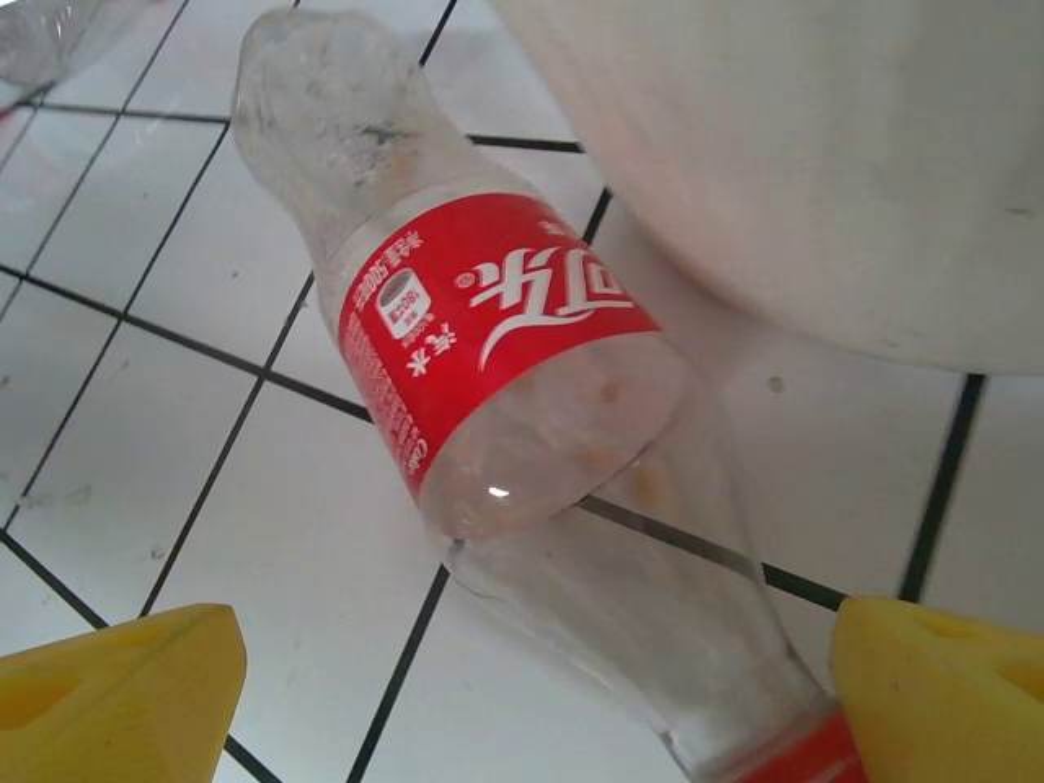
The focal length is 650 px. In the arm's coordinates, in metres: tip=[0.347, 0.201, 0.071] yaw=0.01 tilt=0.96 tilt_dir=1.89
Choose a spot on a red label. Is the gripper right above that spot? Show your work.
Red label: at (483, 286)
Where the gripper would land: (638, 654)
Error right in the picture ≈ -0.006 m
Error up in the picture ≈ 0.060 m
Picture right, in the arm's axes = (cos(yaw), sin(yaw)) = (cos(0.01), sin(0.01)) = (1.000, 0.010)
Picture up, in the arm's axes = (-sin(yaw), cos(yaw)) = (-0.010, 1.000)
Move = error right × picture right + error up × picture up = -0.006 × (1.000, 0.010) + 0.060 × (-0.010, 1.000) = (-0.007, 0.060) m
Goal = tip + move = (0.347, 0.201) + (-0.007, 0.060) = (0.340, 0.261) m
Distance to move = √((-0.007)² + 0.060²) = 0.060 m
Lined up (within 0.02 m)? 0.060 ≥ 0.02, so no
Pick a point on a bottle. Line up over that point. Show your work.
Bottle: at (557, 439)
Where the gripper would land: (638, 654)
Error right in the picture ≈ 0.002 m
Error up in the picture ≈ 0.033 m
Picture right, in the arm's axes = (cos(yaw), sin(yaw)) = (cos(0.01), sin(0.01)) = (1.000, 0.010)
Picture up, in the arm's axes = (-sin(yaw), cos(yaw)) = (-0.010, 1.000)
Move = error right × picture right + error up × picture up = 0.002 × (1.000, 0.010) + 0.033 × (-0.010, 1.000) = (0.002, 0.033) m
Goal = tip + move = (0.347, 0.201) + (0.002, 0.033) = (0.349, 0.234) m
Distance to move = √(0.002² + 0.033²) = 0.033 m
Lined up already (within 0.02 m)? 0.033 ≥ 0.02, so no
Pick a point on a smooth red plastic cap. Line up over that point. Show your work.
Smooth red plastic cap: at (824, 757)
Where the gripper would land: (638, 654)
Error right in the picture ≈ 0.036 m
Error up in the picture ≈ -0.016 m
Picture right, in the arm's axes = (cos(yaw), sin(yaw)) = (cos(0.01), sin(0.01)) = (1.000, 0.010)
Picture up, in the arm's axes = (-sin(yaw), cos(yaw)) = (-0.010, 1.000)
Move = error right × picture right + error up × picture up = 0.036 × (1.000, 0.010) + (-0.016) × (-0.010, 1.000) = (0.036, -0.016) m
Goal = tip + move = (0.347, 0.201) + (0.036, -0.016) = (0.383, 0.185) m
Distance to move = √(0.036² + (-0.016)²) = 0.039 m
Lined up already (within 0.02 m)? 0.039 ≥ 0.02, so no
